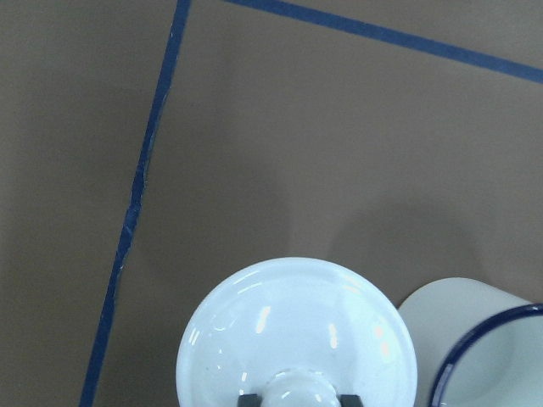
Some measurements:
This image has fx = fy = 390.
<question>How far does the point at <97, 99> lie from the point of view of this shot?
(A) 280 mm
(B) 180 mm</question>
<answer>(A)</answer>
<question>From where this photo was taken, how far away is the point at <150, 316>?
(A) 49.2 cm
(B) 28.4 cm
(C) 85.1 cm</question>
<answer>(B)</answer>
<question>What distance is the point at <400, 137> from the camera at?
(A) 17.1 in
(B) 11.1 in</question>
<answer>(B)</answer>
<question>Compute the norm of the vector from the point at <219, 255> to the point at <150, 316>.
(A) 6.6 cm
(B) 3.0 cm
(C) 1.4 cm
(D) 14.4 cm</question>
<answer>(A)</answer>
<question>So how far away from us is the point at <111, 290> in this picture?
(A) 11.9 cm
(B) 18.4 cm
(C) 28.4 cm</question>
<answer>(C)</answer>
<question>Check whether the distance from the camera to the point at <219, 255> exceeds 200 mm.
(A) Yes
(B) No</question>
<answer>(A)</answer>
